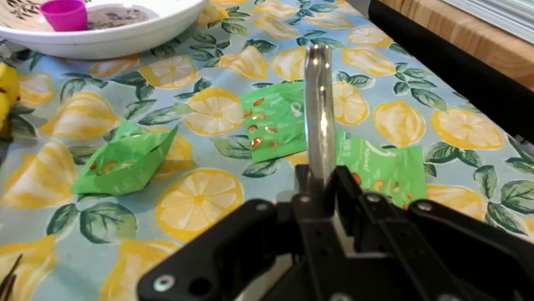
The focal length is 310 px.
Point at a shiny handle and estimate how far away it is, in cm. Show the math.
Pixel: (319, 112)
Edges: (317, 44), (322, 189)
Size in the image = √((322 - 317)² + (189 - 44)²) = 145 px
True size ≈ 7.7 cm
Depth = focal length · true size / size in the image = 310 · 7.7 / 145 = 16.5 cm
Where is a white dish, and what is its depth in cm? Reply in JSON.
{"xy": [104, 46], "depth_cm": 36.9}
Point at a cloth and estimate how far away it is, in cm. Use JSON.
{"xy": [208, 158], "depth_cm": 31.6}
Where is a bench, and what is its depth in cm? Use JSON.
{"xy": [479, 37], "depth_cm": 40.9}
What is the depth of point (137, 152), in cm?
27.3
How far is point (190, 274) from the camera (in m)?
0.09
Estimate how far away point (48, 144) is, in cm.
29.5
